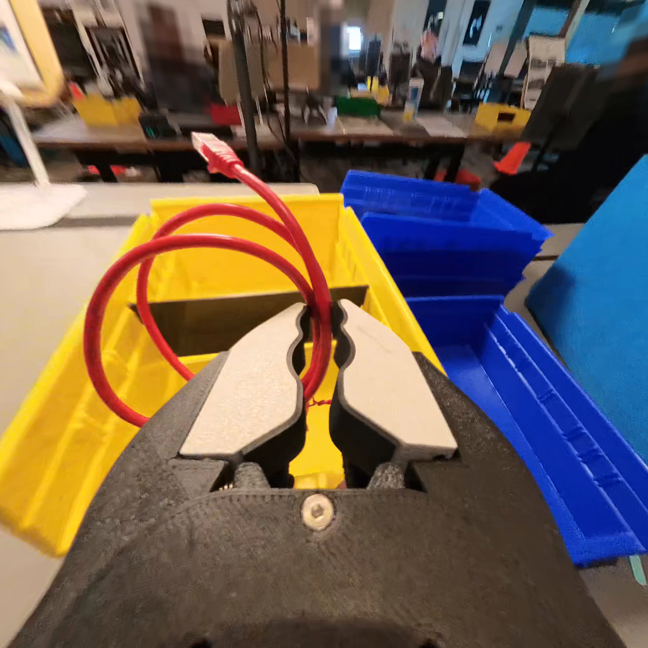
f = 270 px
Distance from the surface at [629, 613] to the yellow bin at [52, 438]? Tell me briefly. It comes to 48.7 cm.
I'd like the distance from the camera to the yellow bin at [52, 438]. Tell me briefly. Roughly 13.7 cm from the viewpoint.
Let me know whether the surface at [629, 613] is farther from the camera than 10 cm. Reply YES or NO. YES
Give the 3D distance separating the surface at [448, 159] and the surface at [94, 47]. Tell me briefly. Estimated: 292.6 cm.
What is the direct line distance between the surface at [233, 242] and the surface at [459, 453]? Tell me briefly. 10.8 cm or so.
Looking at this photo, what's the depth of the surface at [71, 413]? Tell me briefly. The depth is 14.9 cm.
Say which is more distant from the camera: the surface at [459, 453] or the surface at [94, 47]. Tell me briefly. The farther one is the surface at [94, 47].
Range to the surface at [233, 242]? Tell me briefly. It's 11.5 cm away.
